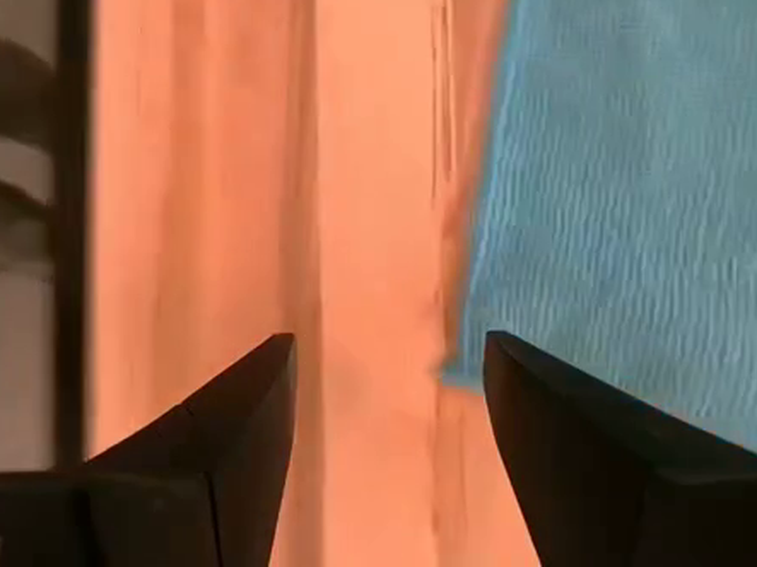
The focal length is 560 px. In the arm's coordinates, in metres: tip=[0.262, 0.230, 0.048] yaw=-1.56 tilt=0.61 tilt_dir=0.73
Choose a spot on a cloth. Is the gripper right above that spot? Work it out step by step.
Cloth: at (677, 262)
Where the gripper would land: (458, 341)
Offset right in the picture ≈ 0.055 m
Offset up in the picture ≈ 0.021 m
Picture right, in the arm's axes = (cos(yaw), sin(yaw)) = (cos(-1.56), sin(-1.56)) = (0.011, -1.000)
Picture up, in the arm's axes = (-sin(yaw), cos(yaw)) = (1.000, 0.011)
Move = offset right × picture right + offset up × picture up = 0.055 × (0.011, -1.000) + 0.021 × (1.000, 0.011) = (0.022, -0.055) m
New position = tip + move = (0.262, 0.230) + (0.022, -0.055) = (0.284, 0.175) m
Length of the move = √(0.022² + (-0.055)²) = 0.059 m
Lined up (within 0.02 m)? 0.059 ≥ 0.02, so no
